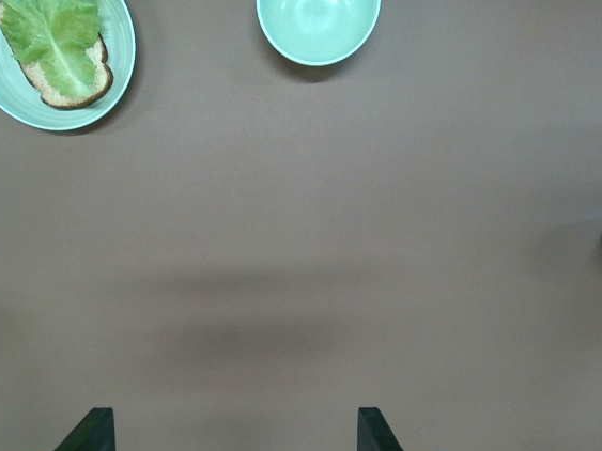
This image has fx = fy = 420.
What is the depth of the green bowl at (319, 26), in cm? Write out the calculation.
True size: about 12.0 cm
Edge pixels: (263, 33), (371, 33)
Size in pixels = 371 - 263 = 108 px
Depth = focal length * true size / size in pixels = 420 * 12.0 / 108 = 46.7 cm
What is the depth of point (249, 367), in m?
0.594
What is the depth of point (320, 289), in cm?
56.9
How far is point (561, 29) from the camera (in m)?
0.500
